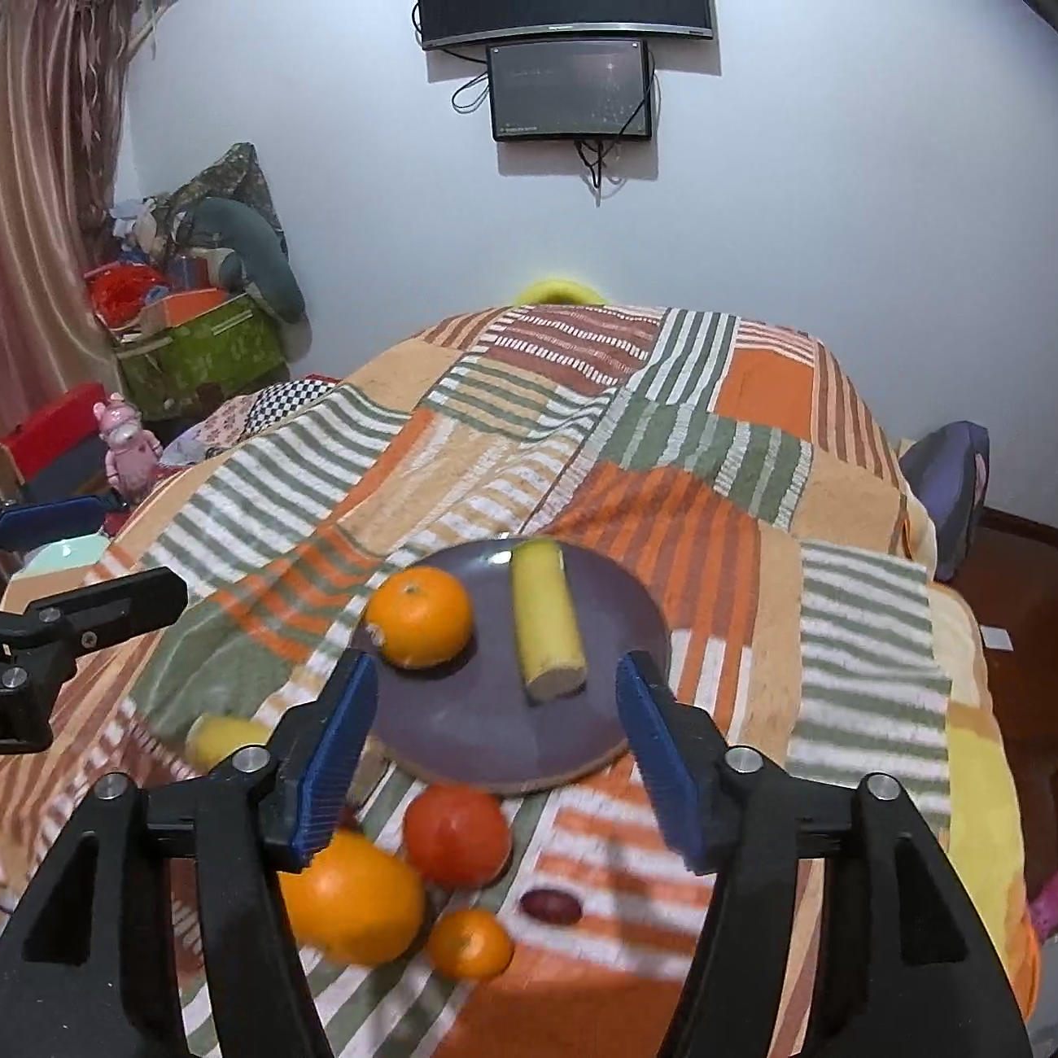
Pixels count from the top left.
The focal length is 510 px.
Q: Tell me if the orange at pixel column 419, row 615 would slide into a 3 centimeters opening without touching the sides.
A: no
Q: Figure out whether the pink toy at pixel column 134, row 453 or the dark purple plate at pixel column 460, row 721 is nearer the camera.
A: the dark purple plate
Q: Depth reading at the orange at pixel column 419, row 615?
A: 28.1 centimeters
